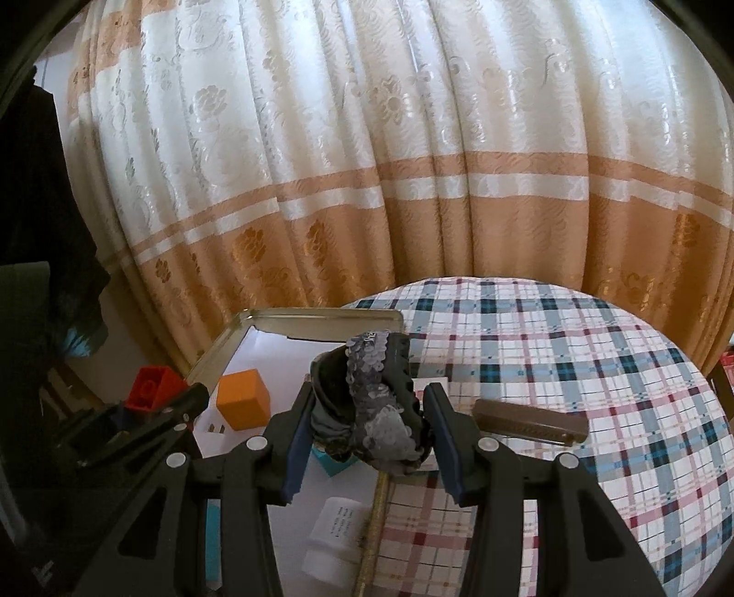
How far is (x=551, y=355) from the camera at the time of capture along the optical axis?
25.1 cm

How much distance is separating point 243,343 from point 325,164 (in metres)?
0.351

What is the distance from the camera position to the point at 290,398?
0.258 meters

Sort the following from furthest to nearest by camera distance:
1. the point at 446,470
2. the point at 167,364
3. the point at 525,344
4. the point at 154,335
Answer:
the point at 167,364
the point at 154,335
the point at 525,344
the point at 446,470

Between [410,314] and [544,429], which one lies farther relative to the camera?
[410,314]

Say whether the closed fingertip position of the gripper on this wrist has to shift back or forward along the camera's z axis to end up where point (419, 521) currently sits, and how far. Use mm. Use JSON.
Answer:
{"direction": "forward", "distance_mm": 27}

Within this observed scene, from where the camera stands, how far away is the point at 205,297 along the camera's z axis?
76.7 cm

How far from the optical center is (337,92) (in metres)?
0.319

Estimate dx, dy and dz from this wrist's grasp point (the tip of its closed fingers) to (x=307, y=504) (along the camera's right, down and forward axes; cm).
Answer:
(-4.7, 10.2, 4.1)

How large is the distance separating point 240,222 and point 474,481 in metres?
0.607

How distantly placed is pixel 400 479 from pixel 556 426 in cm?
12.5

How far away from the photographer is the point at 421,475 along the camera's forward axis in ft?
0.612

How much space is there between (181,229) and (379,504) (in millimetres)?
704

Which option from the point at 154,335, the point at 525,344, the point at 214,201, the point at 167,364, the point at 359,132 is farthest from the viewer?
the point at 167,364

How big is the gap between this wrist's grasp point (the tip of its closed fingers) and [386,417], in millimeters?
35

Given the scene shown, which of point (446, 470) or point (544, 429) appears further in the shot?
point (544, 429)

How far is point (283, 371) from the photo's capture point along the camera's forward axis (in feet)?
0.947

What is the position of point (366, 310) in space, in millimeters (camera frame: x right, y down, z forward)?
(-4, -7, 296)

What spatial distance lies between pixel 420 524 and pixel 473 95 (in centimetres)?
46.4

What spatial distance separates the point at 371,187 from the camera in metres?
0.401

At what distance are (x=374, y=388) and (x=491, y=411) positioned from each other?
13.8 cm

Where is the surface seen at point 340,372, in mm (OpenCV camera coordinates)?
(-12, 23, 115)

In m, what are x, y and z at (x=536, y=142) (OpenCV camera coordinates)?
(0.228, -0.240, 0.283)

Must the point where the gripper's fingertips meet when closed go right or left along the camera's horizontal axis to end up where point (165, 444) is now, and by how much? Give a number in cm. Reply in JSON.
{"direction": "left", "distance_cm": 8.7}

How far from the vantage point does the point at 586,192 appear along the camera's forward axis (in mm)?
269

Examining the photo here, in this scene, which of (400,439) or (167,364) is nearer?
(400,439)

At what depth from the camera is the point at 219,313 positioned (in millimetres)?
687
